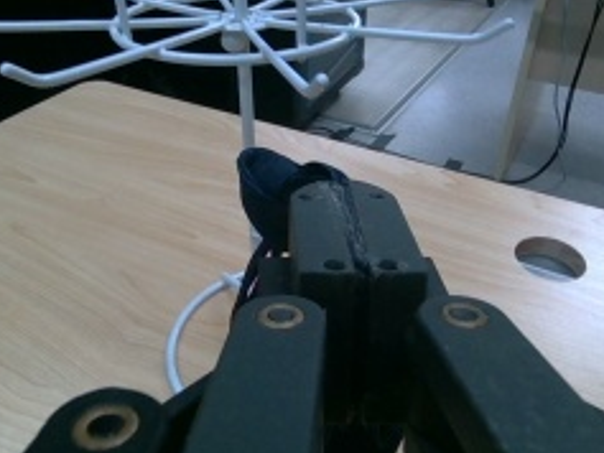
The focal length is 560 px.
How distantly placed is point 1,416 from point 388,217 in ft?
0.98

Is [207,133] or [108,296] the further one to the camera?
[207,133]

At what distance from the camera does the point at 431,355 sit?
0.07 m

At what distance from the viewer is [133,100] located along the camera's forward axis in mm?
621

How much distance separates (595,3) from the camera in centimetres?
124.8

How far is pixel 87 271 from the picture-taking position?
40.1 centimetres

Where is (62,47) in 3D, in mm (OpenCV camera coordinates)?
(-595, -446, 1342)

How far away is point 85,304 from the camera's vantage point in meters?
0.38

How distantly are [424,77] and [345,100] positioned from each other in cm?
39.0

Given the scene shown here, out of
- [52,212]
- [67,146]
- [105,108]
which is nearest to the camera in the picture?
[52,212]

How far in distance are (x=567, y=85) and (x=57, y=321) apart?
54.96 inches

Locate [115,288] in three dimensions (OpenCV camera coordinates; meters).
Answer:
(-0.130, 0.043, 0.387)

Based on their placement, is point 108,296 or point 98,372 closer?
point 98,372

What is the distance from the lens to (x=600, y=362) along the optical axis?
13.32 inches

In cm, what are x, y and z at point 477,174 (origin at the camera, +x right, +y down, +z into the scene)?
(52.6, -15.8, 166.3)

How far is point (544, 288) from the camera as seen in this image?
0.39 meters

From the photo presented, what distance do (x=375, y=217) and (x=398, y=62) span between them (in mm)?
2387

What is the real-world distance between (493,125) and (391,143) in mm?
381

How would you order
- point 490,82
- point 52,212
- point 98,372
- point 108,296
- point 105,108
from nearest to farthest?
point 98,372, point 108,296, point 52,212, point 105,108, point 490,82

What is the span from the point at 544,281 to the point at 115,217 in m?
0.33

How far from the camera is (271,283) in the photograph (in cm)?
9.0

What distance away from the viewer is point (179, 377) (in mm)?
326

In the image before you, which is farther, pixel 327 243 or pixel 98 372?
pixel 98 372
